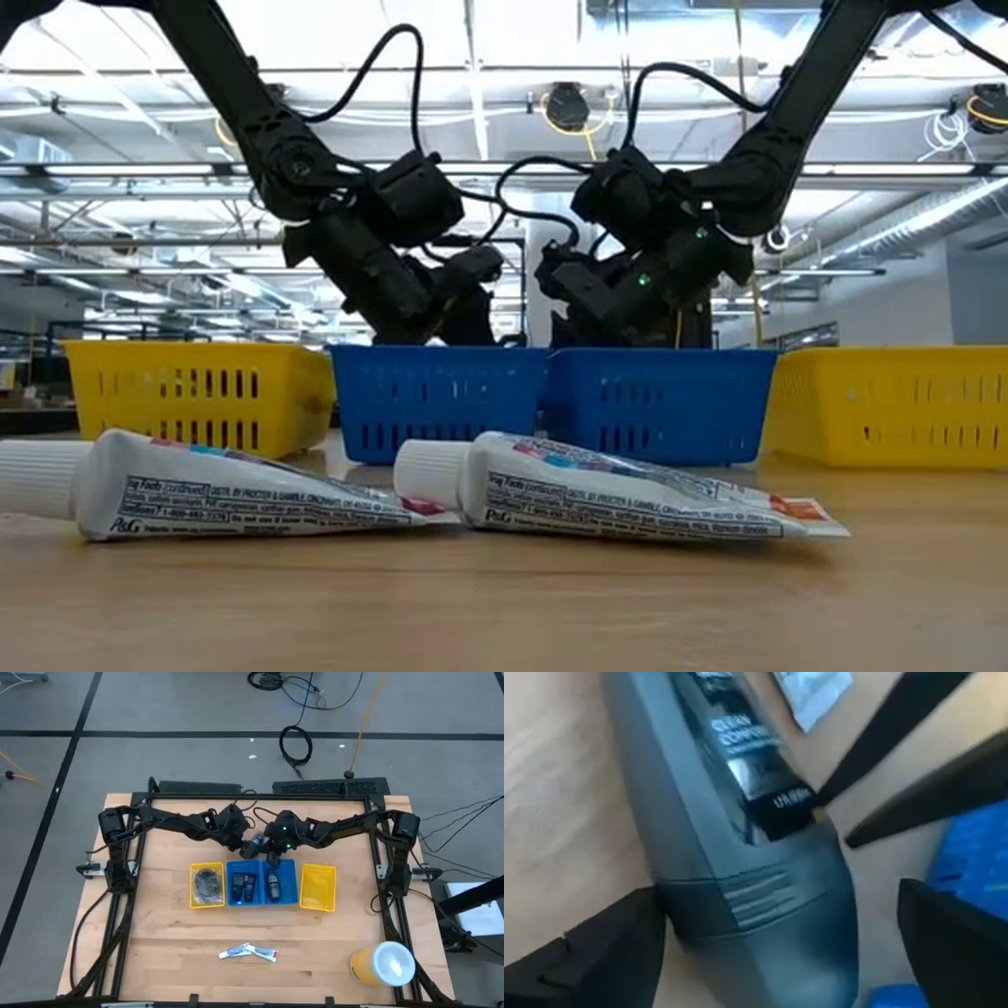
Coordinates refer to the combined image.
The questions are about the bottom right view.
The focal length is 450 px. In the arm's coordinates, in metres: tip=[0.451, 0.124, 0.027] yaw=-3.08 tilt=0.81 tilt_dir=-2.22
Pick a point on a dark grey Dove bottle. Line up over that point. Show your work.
Dark grey Dove bottle: pixel (711, 801)
Where the gripper would land: (784, 894)
Error right in the image ≈ -0.028 m
Error up in the image ≈ 0.017 m
Image right, in the arm's axes = (cos(yaw), sin(yaw)) = (cos(-3.08), sin(-3.08)) = (-0.998, -0.062)
Image up, in the arm's axes = (-sin(yaw), cos(yaw)) = (0.062, -0.998)
Move = error right · image right + error up · image up = -0.028 · (-0.998, -0.062) + 0.017 · (0.062, -0.998) = (0.029, -0.015) m
New position = tip + move = (0.451, 0.124) + (0.029, -0.015) = (0.480, 0.109) m
Distance to move = √(0.029² + (-0.015)²) = 0.033 m
Already lined up (within 0.02 m)? 0.033 ≥ 0.02, so no
